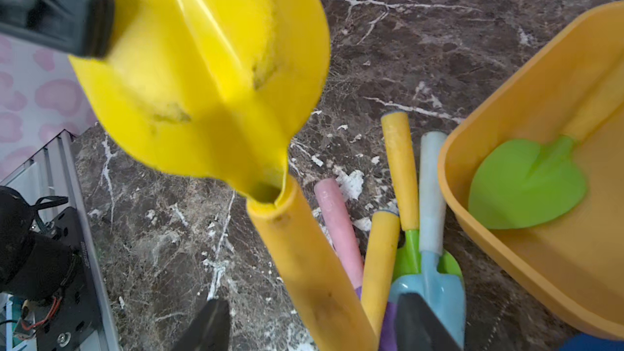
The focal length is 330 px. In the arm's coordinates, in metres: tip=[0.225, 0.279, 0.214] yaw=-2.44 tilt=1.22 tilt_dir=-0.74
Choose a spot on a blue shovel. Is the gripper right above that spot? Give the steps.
Blue shovel: at (435, 286)
Where the gripper would land: (317, 325)
Gap right in the picture ≈ 0.039 m
Gap up in the picture ≈ 0.060 m
Picture right, in the arm's axes = (cos(yaw), sin(yaw)) = (cos(-2.44), sin(-2.44)) = (-0.764, -0.645)
Picture up, in the arm's axes = (-sin(yaw), cos(yaw)) = (0.645, -0.764)
Move = gap right × picture right + gap up × picture up = 0.039 × (-0.764, -0.645) + 0.060 × (0.645, -0.764) = (0.009, -0.071) m
Goal = tip + move = (0.225, 0.279) + (0.009, -0.071) = (0.234, 0.208) m
Length of the move = √(0.009² + (-0.071)²) = 0.072 m
Lined up (within 0.02 m)? 0.072 ≥ 0.02, so no
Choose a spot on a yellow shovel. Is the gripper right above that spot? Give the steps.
Yellow shovel: at (204, 87)
Where the gripper would land: (317, 325)
Gap right in the picture ≈ -0.006 m
Gap up in the picture ≈ 0.033 m
Picture right, in the arm's axes = (cos(yaw), sin(yaw)) = (cos(-2.44), sin(-2.44)) = (-0.764, -0.645)
Picture up, in the arm's axes = (-sin(yaw), cos(yaw)) = (0.645, -0.764)
Move = gap right × picture right + gap up × picture up = -0.006 × (-0.764, -0.645) + 0.033 × (0.645, -0.764) = (0.026, -0.021) m
Goal = tip + move = (0.225, 0.279) + (0.026, -0.021) = (0.251, 0.258) m
Length of the move = √(0.026² + (-0.021)²) = 0.033 m
Lined up (within 0.02 m)? 0.033 ≥ 0.02, so no
